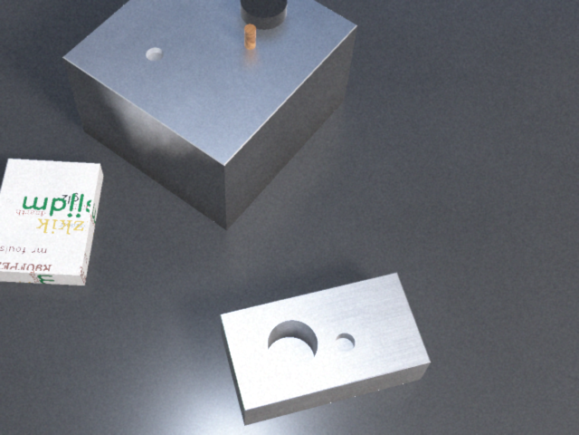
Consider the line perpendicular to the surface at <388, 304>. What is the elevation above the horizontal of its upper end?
90 deg
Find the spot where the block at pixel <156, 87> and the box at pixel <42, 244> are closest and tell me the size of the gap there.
0.6 inches
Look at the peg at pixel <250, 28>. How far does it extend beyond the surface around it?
0.5 inches
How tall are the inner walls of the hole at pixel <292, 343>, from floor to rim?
0.9 inches
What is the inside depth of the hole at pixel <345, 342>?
0.3 inches
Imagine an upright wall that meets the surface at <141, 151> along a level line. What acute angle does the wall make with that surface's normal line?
90 deg
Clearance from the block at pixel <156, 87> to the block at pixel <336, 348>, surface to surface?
2.3 inches
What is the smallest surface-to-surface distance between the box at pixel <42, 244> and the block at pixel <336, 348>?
3.1 inches
